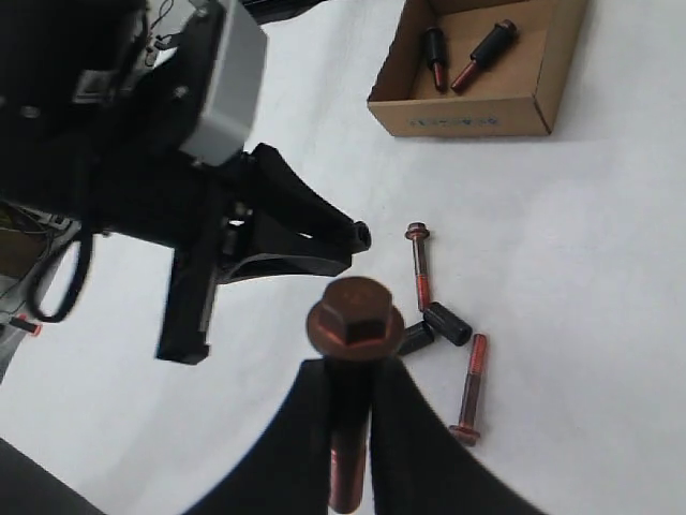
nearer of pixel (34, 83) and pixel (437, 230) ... pixel (34, 83)
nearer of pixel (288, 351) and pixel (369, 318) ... pixel (369, 318)
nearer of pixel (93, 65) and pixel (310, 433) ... pixel (310, 433)
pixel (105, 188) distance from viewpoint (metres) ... 0.22
